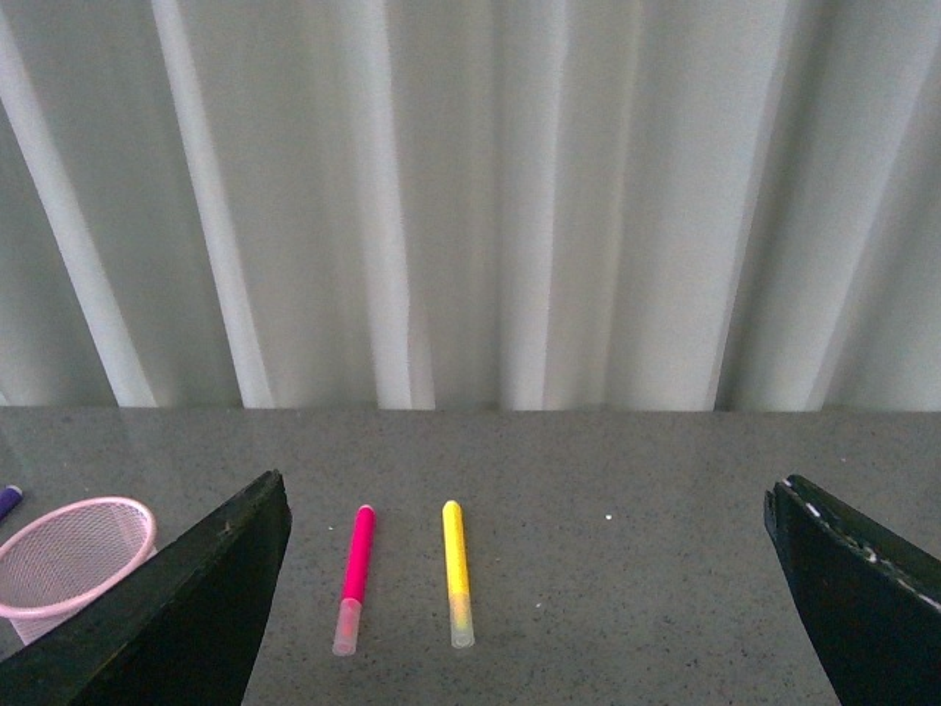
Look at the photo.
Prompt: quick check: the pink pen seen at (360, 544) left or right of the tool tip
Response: Left.

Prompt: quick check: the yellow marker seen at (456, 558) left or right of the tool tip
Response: Left.

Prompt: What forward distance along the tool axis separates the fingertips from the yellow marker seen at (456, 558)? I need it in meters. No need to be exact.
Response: 0.24 m.

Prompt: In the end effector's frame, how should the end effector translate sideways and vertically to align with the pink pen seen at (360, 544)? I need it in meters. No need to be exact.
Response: Left 0.10 m, down 0.29 m.

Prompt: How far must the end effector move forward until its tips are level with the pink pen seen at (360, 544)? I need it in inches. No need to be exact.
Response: 10 in.

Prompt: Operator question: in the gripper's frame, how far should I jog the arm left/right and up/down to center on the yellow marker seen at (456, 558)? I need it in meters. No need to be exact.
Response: Left 0.02 m, down 0.29 m.

